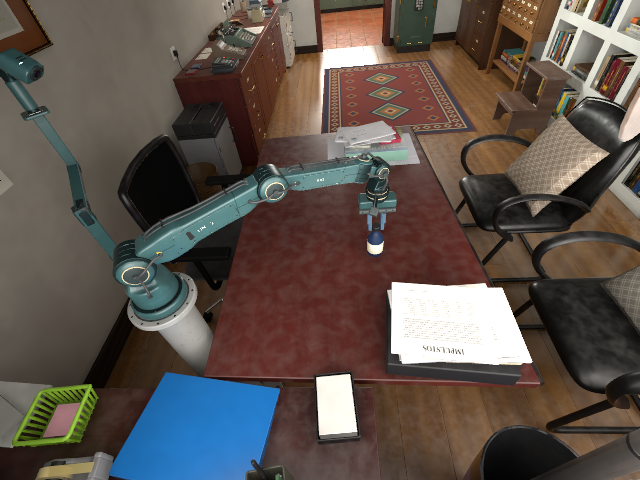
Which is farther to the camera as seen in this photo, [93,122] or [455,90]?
[455,90]

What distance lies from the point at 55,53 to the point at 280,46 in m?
3.297

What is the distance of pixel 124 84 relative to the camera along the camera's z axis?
1.929m

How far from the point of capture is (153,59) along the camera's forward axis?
2241 mm

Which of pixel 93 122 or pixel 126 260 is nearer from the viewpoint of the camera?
pixel 126 260

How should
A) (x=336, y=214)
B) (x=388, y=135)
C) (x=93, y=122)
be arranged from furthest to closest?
(x=93, y=122), (x=388, y=135), (x=336, y=214)

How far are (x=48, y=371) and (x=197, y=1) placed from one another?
319.6cm

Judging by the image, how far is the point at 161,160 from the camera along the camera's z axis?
4.812 feet

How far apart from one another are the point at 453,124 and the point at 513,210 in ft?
6.219

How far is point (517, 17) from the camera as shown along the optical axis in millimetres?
3246

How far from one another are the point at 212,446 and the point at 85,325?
1217 millimetres

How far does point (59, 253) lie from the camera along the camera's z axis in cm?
144.5

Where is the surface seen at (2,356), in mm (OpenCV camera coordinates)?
(-1167, 428, 1191)

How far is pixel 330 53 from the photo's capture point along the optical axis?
16.890 feet

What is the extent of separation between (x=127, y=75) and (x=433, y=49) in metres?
4.459

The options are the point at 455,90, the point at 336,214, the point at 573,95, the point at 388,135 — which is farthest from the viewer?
the point at 455,90

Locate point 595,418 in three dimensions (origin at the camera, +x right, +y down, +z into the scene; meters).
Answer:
(1.162, 0.753, 1.366)

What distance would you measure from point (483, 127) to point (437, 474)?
294.2 centimetres

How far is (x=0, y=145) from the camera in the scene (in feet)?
3.988

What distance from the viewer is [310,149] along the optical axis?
1679mm

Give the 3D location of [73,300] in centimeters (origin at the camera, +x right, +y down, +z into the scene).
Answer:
(-114.6, 28.1, 150.7)

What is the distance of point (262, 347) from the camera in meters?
0.929

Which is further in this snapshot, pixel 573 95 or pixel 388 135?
pixel 573 95
